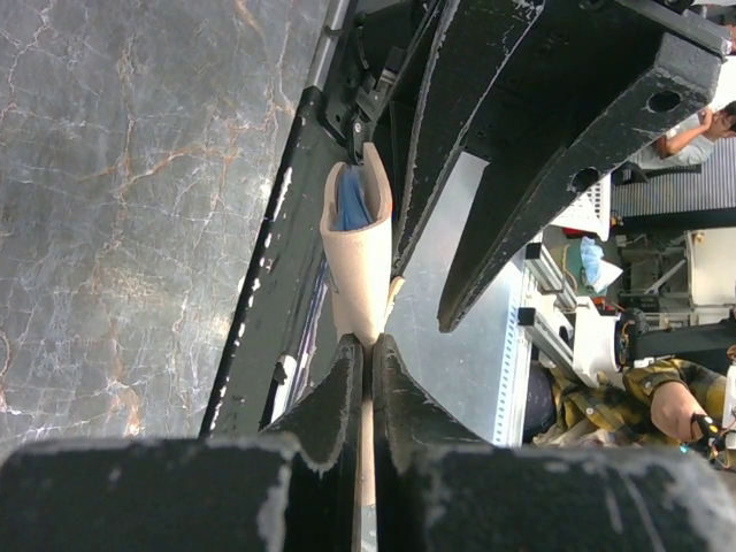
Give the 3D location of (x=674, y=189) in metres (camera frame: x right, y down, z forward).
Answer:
(2.393, -0.678, 3.824)

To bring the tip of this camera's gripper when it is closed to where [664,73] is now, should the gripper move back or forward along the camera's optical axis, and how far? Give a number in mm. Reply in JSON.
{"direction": "back", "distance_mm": 24}

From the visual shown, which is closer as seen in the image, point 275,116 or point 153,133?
point 153,133

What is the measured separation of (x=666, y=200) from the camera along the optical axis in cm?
392.1

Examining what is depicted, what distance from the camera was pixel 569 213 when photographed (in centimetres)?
75.5

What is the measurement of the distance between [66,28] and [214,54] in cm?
9.2

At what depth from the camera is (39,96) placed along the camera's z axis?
0.783ft

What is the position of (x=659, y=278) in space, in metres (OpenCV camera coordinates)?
(2.738, 0.028, 4.605)

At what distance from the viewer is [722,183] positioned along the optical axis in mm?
3707

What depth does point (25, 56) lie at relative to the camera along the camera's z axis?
0.769 ft

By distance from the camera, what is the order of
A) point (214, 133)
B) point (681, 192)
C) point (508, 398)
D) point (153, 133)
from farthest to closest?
point (681, 192) → point (508, 398) → point (214, 133) → point (153, 133)

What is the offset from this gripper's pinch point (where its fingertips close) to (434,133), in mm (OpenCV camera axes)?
(20, -63, 4)

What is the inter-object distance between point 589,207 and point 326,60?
520 millimetres

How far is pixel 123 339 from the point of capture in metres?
0.27

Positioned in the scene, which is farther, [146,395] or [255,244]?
[255,244]

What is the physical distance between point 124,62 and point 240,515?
304 millimetres

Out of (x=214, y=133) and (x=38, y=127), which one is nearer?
(x=38, y=127)

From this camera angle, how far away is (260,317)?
0.35 meters

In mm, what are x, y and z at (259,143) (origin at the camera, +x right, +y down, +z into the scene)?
(-77, -94, 352)

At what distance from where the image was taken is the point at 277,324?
1.183 ft

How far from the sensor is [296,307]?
0.38 metres

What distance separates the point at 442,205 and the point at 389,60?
19.6 centimetres

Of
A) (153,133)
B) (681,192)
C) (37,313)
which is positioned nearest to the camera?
(37,313)

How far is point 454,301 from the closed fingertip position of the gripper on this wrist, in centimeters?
5.4

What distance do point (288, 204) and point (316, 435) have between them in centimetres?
31.3

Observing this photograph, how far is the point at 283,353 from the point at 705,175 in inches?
168.70

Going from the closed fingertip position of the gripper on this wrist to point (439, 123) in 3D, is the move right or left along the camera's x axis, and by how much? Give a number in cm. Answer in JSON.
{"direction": "right", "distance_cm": 2.2}
